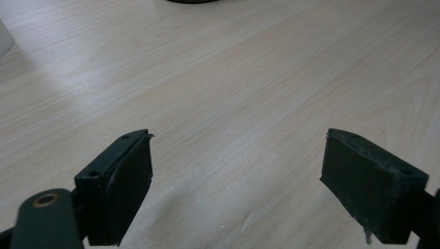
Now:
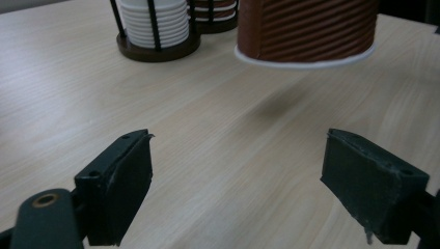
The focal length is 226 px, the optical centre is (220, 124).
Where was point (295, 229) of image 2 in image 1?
hidden
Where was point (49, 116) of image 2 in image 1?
[83, 52]
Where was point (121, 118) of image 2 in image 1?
[157, 59]
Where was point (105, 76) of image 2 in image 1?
[137, 14]
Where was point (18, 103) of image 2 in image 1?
[52, 37]
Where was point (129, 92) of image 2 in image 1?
[163, 33]
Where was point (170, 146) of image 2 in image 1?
[209, 90]
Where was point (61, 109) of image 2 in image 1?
[95, 46]
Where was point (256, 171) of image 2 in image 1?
[301, 123]
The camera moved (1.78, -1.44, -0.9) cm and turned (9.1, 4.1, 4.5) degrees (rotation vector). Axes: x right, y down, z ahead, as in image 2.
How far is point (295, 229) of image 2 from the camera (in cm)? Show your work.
Same point in image 1: hidden, so can't triangulate
Depth ≈ 13.2 cm
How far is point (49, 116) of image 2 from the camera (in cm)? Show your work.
Same point in image 1: (83, 52)
Lens distortion: small
With the camera's turn undone = (83, 52) rotated by (-9.1, -4.1, -4.5) degrees = (61, 99)
Shift in y = 99 - 116 = -17 px
Pixels from centre = 99 - 124 = -25 px
Depth = (focal length × move down - pixels from centre × move ahead) / shift = (226 × (-1.44) - (-25) × (-0.9)) / (-17) = (-325.44 - 22.5) / (-17) = -347.94 / (-17) = 20.5 cm
